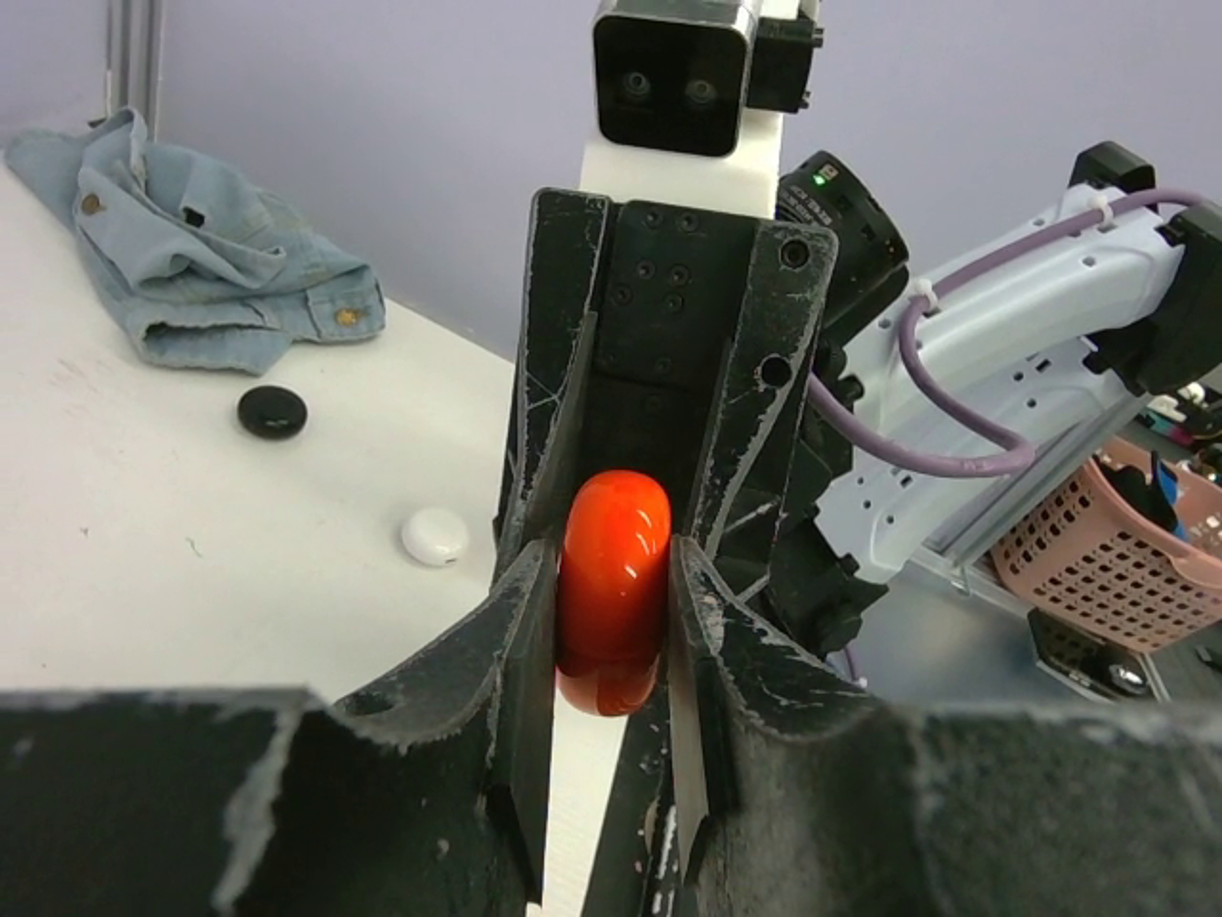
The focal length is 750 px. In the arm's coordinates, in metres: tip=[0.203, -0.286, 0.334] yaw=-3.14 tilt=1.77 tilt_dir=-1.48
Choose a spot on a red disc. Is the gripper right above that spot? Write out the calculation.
Red disc: pixel (617, 535)
Going straight down, the gripper lands at: (610, 553)
Offset right in the picture ≈ -0.004 m
Offset up in the picture ≈ -0.009 m (as if seen from straight overhead; perspective puts the point's pixel above the landing spot)
Picture right, in the arm's axes = (cos(yaw), sin(yaw)) = (cos(-3.14), sin(-3.14)) = (-1.000, -0.002)
Picture up, in the arm's axes = (-sin(yaw), cos(yaw)) = (0.002, -1.000)
Move = offset right × picture right + offset up × picture up = -0.004 × (-1.000, -0.002) + (-0.009) × (0.002, -1.000) = (0.004, 0.009) m
Target = tip + move = (0.203, -0.286) + (0.004, 0.009) = (0.207, -0.277) m
Length of the move = √(0.004² + 0.009²) = 0.010 m
Lined up (within 0.02 m)? 0.010 < 0.02, so yes
